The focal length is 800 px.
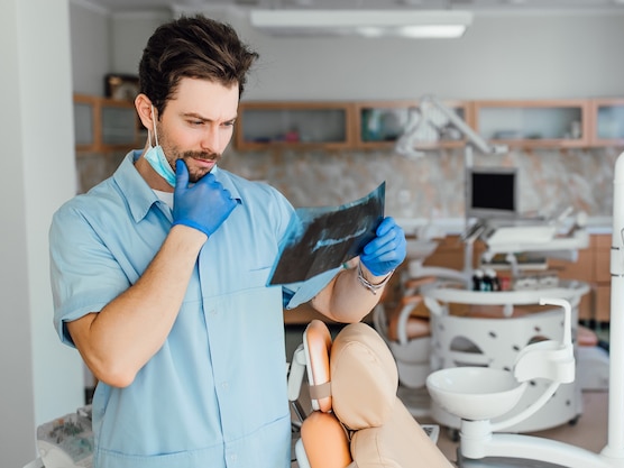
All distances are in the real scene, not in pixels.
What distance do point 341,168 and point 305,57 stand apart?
39.4 inches

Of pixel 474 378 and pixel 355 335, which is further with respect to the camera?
pixel 474 378

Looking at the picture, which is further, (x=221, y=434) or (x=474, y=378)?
(x=474, y=378)

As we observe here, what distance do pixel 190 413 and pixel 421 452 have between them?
24.0 inches

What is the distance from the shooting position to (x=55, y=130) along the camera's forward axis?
281 centimetres

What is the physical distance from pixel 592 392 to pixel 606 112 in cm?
290

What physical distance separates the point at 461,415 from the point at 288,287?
88 centimetres

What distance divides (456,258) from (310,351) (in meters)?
4.82

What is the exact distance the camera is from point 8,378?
8.84 ft

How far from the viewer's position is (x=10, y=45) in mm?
2579

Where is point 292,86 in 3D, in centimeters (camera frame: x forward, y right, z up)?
(681, -17, 126)

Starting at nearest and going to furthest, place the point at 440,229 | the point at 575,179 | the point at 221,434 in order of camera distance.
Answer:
the point at 221,434
the point at 440,229
the point at 575,179

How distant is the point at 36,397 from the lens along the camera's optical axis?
2.69m

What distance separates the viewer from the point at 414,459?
1.74 metres

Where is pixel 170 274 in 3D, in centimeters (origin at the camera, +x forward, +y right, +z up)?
(129, -23, -7)

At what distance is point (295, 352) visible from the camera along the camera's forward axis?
1767mm

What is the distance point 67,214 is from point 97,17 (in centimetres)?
553

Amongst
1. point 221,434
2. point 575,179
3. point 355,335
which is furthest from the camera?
point 575,179

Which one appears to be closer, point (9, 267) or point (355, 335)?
point (355, 335)

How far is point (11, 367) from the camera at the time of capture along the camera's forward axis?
2687 mm

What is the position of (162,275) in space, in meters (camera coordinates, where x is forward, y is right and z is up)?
(1.29, -0.24, -0.07)

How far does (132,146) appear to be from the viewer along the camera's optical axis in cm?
654

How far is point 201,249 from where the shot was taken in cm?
146
